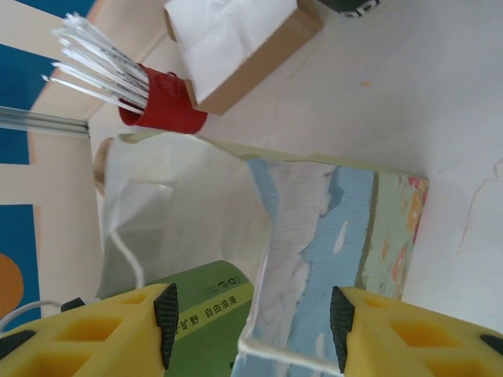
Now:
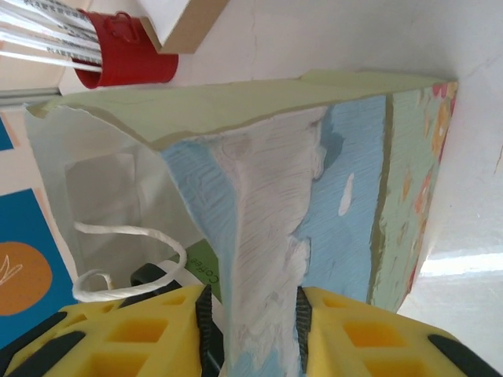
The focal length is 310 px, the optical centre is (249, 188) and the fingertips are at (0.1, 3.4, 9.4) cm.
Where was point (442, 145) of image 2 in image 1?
[415, 228]
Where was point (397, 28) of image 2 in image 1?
[385, 132]
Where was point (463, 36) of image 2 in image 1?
[433, 147]
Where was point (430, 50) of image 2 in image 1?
[409, 153]
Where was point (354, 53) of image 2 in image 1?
[350, 143]
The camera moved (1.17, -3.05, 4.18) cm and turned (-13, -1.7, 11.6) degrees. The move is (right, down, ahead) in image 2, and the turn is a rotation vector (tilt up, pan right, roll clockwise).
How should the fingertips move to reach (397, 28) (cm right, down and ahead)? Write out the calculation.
In image 1: (385, 132)
Lens distortion: too large to triangulate
Estimated depth ≈ 25.8 cm
Right of the camera ≈ 12.4 cm
Down from the camera ≈ -13.5 cm
From the fingertips = (right, down, depth) - fingertips = (12.4, -13.5, 25.8) - (0.1, 3.4, 9.4) = (12.3, -16.9, 16.4) cm
Is that point where the fingertips would close? no
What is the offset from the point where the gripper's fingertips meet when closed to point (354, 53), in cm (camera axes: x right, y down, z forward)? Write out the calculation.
In image 1: (350, 143)
Lens distortion: small, but there's too little parallax to triangulate reliably
Estimated depth ≈ 28.8 cm
Right of the camera ≈ 9.8 cm
Down from the camera ≈ -12.7 cm
From the fingertips = (right, down, depth) - fingertips = (9.8, -12.7, 28.8) - (0.1, 3.4, 9.4) = (9.7, -16.1, 19.4) cm
Is that point where the fingertips would close? no
